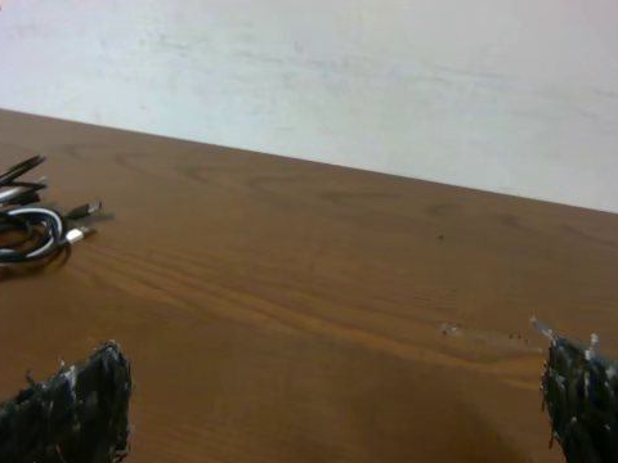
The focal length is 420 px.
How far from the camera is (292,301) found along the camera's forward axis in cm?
36.4

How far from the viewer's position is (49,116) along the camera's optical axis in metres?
0.704

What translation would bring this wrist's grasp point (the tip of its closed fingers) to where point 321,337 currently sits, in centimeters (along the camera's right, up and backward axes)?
(0.6, -4.9, -23.6)

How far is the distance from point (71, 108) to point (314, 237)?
0.491m

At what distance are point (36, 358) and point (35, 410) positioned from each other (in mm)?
274

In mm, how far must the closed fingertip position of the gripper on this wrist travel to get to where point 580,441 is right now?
51

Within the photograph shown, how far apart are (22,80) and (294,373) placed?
26.66 inches

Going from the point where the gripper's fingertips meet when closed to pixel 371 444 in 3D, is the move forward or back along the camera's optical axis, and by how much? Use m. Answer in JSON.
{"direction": "forward", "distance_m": 0.162}

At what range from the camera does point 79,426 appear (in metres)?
0.082

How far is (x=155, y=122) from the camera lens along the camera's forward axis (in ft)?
2.138

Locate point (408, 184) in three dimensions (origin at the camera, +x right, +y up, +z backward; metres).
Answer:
(0.143, 0.067, -0.592)

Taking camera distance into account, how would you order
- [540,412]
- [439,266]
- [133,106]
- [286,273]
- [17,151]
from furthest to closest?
1. [133,106]
2. [17,151]
3. [439,266]
4. [286,273]
5. [540,412]

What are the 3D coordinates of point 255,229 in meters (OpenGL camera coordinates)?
(-0.058, 0.002, -0.463)

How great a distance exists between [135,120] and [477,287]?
0.553 metres

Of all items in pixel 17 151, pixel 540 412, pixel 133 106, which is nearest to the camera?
pixel 540 412

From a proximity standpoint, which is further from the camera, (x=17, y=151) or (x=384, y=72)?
(x=17, y=151)

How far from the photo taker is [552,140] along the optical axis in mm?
526

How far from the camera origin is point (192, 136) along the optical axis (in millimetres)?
646

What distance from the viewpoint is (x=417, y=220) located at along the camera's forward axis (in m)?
0.505

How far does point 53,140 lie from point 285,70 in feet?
1.184

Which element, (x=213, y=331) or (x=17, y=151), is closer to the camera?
(x=213, y=331)

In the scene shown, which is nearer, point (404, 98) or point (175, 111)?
point (404, 98)

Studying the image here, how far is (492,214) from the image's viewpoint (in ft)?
1.744

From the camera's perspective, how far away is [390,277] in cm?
40.4

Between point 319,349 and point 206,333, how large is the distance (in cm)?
8.9

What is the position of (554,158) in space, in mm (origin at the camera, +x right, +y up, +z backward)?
(326, 97, -537)

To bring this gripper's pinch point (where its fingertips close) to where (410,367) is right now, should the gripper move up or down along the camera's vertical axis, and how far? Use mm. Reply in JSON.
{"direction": "down", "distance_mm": 67}
